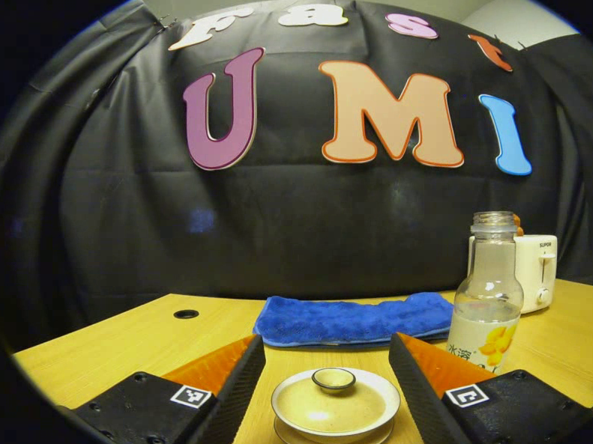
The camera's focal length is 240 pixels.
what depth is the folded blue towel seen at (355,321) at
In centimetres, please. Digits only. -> 30.0
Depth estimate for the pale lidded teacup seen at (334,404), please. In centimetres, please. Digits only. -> 11.3
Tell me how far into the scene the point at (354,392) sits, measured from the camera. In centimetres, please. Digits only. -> 12.3
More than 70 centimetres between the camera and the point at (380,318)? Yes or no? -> no
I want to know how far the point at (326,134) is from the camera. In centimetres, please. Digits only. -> 48.7
